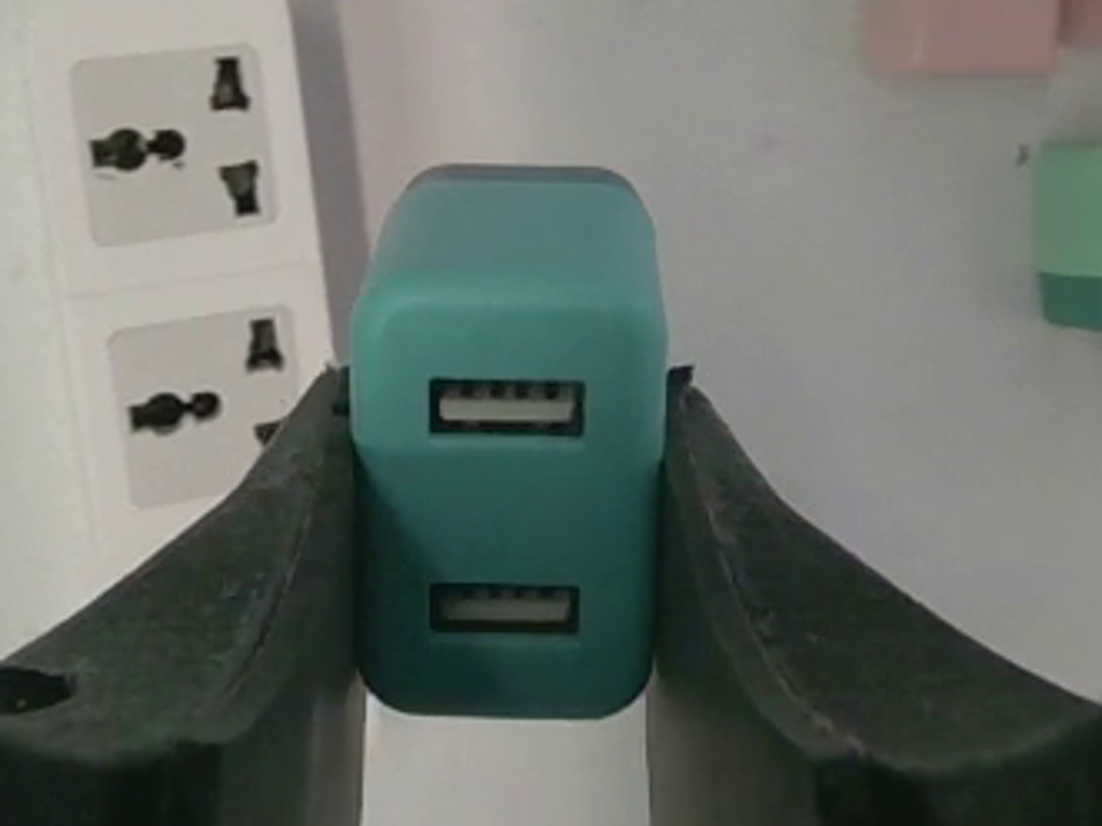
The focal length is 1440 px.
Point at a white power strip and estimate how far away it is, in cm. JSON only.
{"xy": [161, 51], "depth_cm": 26.2}
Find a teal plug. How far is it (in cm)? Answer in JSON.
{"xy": [514, 308], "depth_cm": 11.1}
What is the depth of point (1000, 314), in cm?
35.9
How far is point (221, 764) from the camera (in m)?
0.06
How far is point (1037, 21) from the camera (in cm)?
32.6
